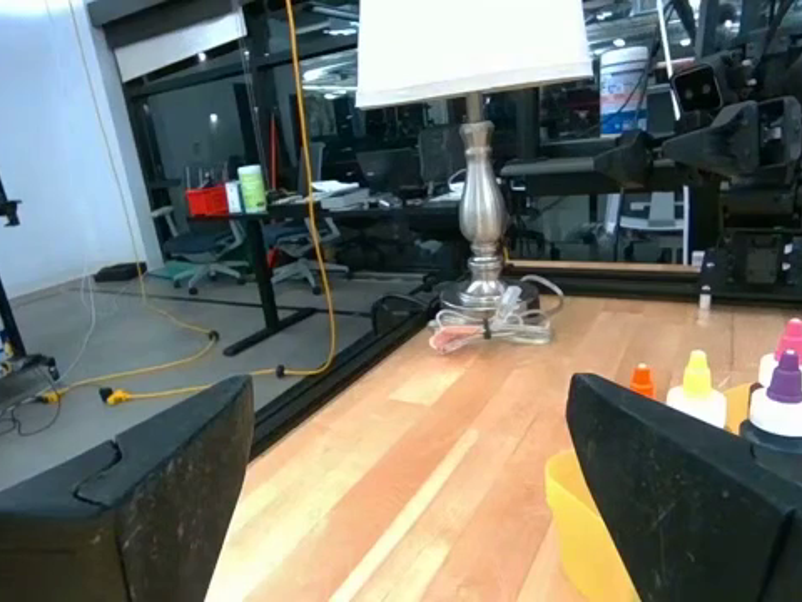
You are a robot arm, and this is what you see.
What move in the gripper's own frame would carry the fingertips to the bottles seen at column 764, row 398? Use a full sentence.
In the gripper's frame, the offset from the fingertips to the bottles seen at column 764, row 398 is 19.2 cm right, 8.2 cm down and 14.5 cm forward.
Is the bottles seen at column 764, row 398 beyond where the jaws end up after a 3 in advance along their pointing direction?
Yes.
